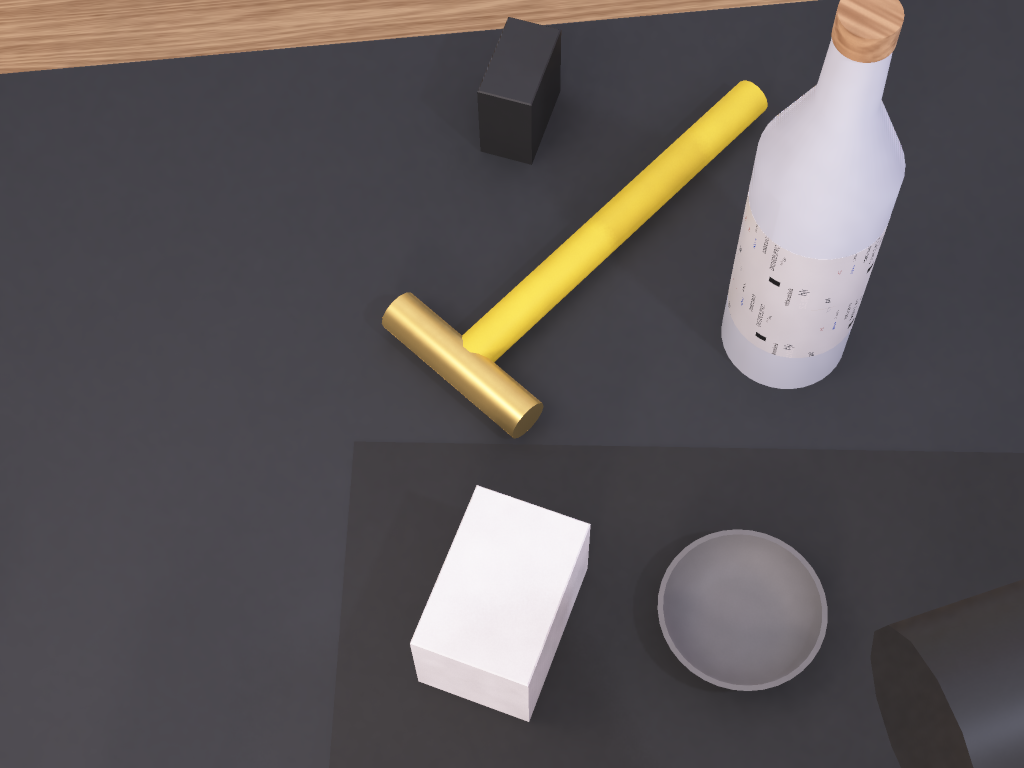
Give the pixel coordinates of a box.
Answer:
(519,90)

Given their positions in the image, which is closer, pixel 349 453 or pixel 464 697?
pixel 464 697

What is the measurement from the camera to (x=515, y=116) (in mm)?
1026

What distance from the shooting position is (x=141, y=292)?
3.378 feet

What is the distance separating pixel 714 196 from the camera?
105.5 cm

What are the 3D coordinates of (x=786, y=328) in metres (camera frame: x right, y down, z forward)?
(0.155, -0.031, 0.927)

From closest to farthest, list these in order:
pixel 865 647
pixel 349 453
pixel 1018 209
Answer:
pixel 865 647 < pixel 349 453 < pixel 1018 209

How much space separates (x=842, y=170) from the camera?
807mm

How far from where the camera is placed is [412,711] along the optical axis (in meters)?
0.90

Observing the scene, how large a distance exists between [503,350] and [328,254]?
5.39 inches

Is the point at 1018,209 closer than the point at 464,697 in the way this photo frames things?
No

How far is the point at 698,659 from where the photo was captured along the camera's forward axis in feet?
2.97

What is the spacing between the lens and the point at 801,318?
91.4cm

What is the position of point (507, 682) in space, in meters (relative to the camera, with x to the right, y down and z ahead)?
(-0.002, 0.154, 0.848)

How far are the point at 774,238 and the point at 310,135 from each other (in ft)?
1.18

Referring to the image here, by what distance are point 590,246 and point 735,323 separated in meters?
0.11

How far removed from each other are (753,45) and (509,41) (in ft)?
0.60

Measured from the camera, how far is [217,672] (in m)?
0.92
